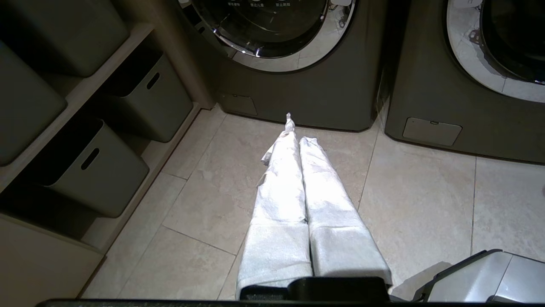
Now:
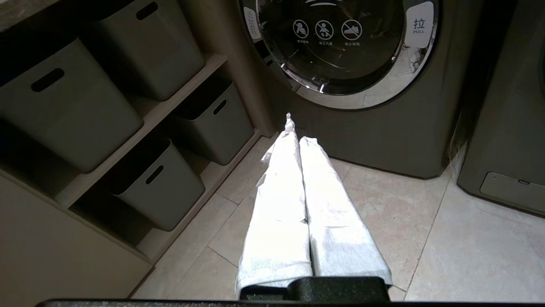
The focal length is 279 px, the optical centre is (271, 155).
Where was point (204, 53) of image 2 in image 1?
[127, 22]
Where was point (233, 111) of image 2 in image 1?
[168, 84]
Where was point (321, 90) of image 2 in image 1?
[257, 54]
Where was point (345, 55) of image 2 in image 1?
[277, 18]
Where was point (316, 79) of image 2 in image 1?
[251, 44]
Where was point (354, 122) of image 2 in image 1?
[291, 84]
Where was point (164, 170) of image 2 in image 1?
[100, 153]
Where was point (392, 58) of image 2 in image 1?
[321, 17]
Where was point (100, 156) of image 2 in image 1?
[19, 144]
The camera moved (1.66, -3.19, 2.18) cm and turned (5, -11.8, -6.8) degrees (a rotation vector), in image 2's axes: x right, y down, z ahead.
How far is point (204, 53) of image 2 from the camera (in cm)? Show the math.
In image 1: (127, 22)
Lens distortion: small
Corrected for the turn = (127, 22) rotated by (-5, 11.8, 6.8) degrees = (210, 48)
Disparity in x = 210 − 204 = 6 px, too small to triangulate
Depth ≈ 116.8 cm
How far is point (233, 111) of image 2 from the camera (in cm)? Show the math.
In image 1: (168, 84)
Lens distortion: small
Corrected for the turn = (168, 84) rotated by (-5, 11.8, 6.8) degrees = (238, 105)
Disparity in y = 105 − 111 = -6 px, too small to triangulate
Depth ≈ 126.4 cm
